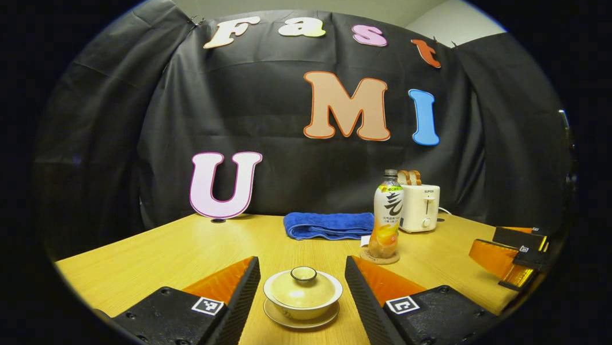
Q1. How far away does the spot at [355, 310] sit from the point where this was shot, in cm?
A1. 16.3cm or so.

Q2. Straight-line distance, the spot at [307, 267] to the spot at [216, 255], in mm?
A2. My estimate is 259mm.

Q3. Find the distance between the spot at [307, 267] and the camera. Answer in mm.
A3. The spot at [307, 267] sits about 168mm away.

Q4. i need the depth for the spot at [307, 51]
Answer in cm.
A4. I'd estimate 70.3cm.

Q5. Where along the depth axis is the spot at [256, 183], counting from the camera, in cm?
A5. Its depth is about 73.9cm.

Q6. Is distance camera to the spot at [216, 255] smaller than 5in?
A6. no

